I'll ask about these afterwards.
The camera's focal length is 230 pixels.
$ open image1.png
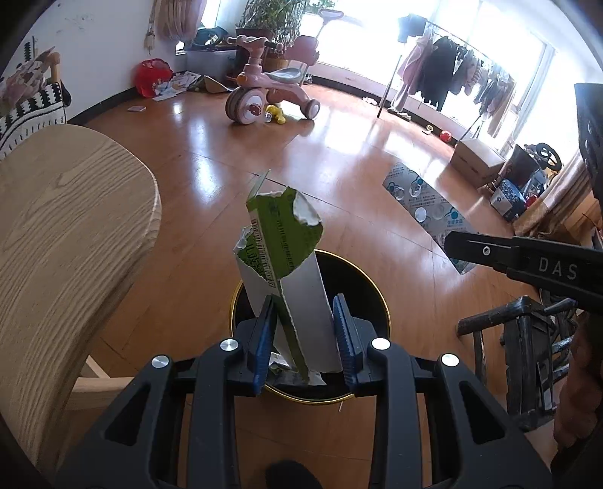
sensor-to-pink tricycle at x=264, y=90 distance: 43 in
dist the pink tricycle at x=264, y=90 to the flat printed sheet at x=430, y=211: 52 in
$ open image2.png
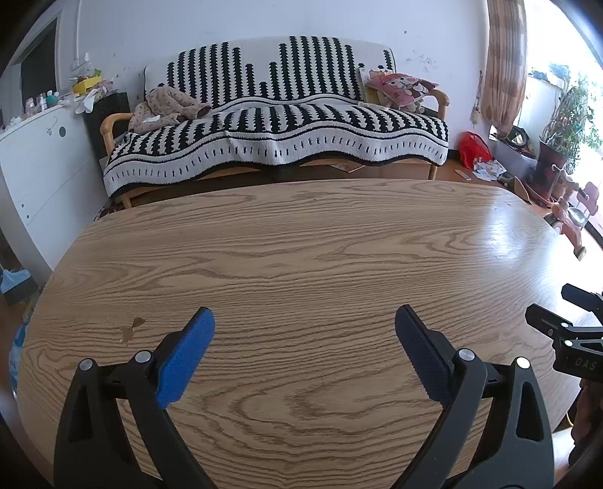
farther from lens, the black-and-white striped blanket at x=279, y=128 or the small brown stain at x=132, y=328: the black-and-white striped blanket
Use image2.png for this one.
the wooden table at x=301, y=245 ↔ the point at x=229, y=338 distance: 6 in
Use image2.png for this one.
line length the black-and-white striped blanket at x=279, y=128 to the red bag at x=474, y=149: 77 in
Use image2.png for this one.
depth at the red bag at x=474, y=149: 63 in
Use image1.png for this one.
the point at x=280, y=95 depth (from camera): 55 in
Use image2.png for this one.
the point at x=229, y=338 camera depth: 8 in
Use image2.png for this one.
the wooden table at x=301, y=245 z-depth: 12 in
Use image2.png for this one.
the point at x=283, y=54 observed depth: 39 in
